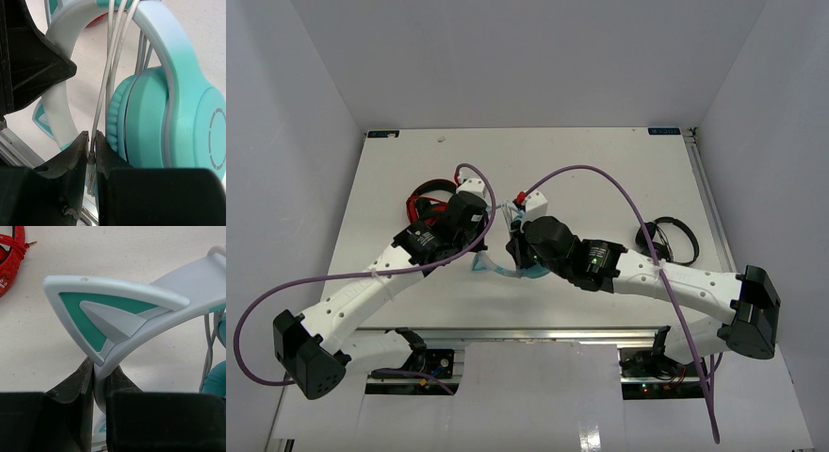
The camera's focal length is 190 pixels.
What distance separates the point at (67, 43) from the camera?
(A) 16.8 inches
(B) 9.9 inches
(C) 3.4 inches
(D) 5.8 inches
D

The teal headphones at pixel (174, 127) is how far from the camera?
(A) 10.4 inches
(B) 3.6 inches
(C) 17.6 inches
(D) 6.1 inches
B

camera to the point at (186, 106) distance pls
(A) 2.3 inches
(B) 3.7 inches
B

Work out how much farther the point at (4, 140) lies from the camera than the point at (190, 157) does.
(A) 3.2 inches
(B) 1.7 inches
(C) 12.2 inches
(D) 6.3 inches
C

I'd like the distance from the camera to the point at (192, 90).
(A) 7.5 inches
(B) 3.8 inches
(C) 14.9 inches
B

